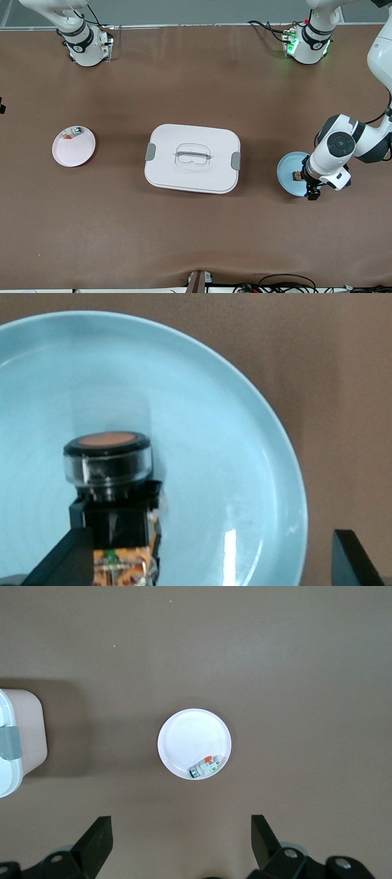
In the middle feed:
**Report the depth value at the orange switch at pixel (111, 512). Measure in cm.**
about 16.2 centimeters

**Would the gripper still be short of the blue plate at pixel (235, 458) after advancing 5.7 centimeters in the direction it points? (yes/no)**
no

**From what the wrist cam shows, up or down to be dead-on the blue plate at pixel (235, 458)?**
up

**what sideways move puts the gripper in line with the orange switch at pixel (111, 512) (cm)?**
4.0 centimeters to the left

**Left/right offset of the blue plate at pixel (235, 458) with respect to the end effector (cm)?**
0.9 centimeters to the right

